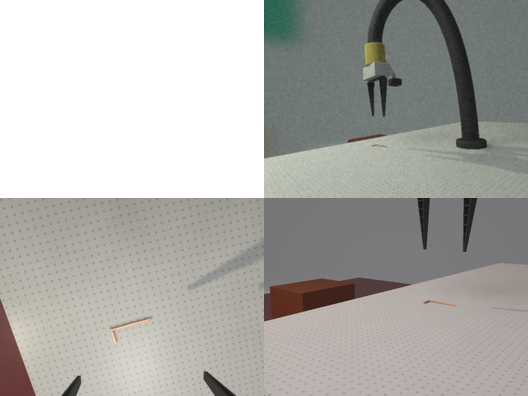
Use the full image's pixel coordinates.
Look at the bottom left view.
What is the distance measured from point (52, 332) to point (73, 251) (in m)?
0.12

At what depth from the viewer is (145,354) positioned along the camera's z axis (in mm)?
222

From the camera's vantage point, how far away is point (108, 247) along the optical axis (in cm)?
20.0

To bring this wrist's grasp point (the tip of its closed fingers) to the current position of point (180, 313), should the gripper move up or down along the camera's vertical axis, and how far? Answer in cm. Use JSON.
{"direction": "up", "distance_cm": 3.7}

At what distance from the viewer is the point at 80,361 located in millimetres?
219

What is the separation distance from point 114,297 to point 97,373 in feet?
0.39

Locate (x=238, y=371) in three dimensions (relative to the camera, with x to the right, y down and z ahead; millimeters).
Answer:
(165, 114, 231)

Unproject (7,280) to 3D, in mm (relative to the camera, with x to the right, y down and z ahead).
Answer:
(-166, -22, 200)

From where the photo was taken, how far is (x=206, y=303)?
21.5 centimetres

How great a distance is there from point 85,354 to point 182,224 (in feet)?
0.74

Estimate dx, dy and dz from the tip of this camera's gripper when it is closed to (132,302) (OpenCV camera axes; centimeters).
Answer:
(-0.8, -5.3, 9.8)

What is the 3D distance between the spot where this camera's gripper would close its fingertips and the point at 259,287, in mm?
215

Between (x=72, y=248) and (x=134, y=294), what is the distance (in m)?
0.10

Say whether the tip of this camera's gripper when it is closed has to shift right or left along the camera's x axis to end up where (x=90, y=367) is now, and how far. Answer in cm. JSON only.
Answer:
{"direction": "left", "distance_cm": 6.9}

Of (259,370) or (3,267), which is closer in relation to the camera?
(3,267)

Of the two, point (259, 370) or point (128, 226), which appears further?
point (259, 370)

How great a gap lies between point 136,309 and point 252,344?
18.4cm

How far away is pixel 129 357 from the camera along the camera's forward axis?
0.726ft

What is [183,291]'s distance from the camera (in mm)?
211

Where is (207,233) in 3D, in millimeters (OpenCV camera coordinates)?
(101, -85, 202)

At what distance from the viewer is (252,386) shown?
23.6 centimetres

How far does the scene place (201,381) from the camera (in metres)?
0.23

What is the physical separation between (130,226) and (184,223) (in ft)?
0.24

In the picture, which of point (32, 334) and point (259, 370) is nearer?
point (32, 334)

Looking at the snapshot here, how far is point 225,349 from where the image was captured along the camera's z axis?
0.23 meters
